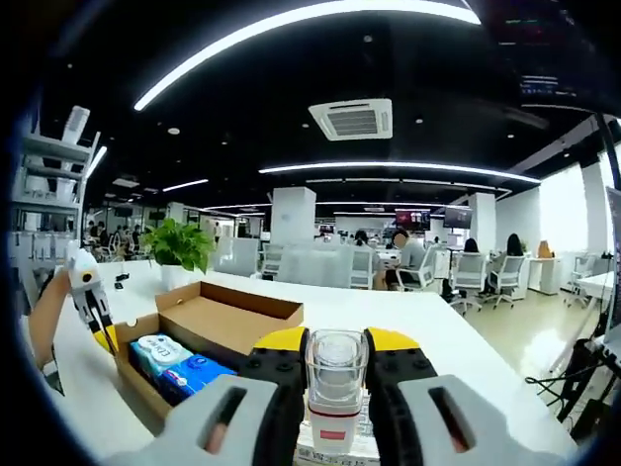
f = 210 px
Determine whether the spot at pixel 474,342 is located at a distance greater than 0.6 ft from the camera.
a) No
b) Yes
b
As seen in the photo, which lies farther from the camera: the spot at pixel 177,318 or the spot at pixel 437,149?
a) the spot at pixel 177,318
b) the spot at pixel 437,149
b
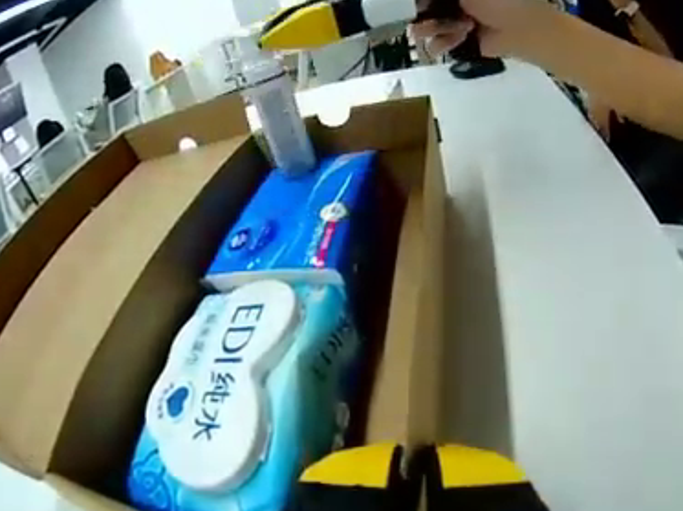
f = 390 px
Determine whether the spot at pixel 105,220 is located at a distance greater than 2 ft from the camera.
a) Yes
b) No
b
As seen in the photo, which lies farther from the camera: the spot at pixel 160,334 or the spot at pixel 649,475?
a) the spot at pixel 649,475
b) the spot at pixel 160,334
b
